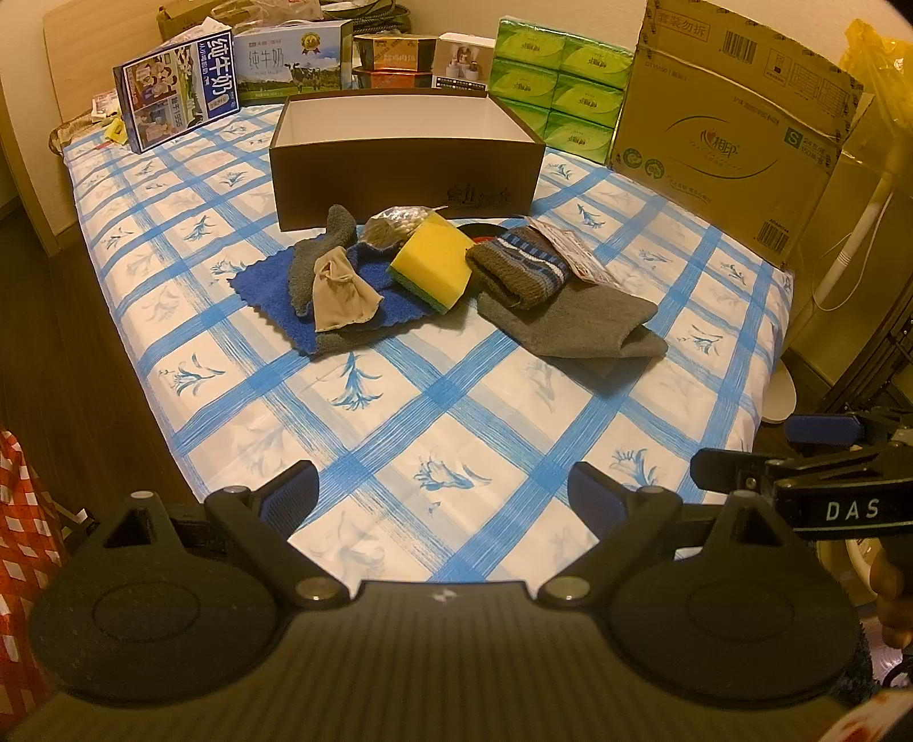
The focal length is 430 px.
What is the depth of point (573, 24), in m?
0.992
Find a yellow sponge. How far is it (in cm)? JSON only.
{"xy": [432, 259], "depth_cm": 39.1}
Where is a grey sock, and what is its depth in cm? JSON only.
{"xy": [320, 251], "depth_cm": 44.6}
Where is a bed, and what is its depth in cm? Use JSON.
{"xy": [400, 434], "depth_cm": 34.4}
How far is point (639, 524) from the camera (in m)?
0.077
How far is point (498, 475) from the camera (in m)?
0.329
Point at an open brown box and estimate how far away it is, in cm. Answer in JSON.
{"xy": [400, 177], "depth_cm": 48.3}
